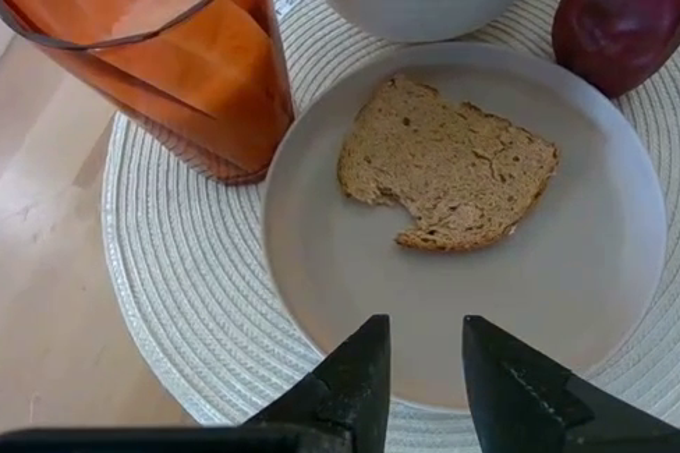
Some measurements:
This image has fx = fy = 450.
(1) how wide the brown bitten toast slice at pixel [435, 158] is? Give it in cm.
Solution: 9.6
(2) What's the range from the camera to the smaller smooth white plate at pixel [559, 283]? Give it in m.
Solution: 0.209
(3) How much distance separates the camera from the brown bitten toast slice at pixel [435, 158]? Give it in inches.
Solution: 8.9
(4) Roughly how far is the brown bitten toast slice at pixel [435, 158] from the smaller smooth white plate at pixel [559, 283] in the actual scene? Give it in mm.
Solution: 84
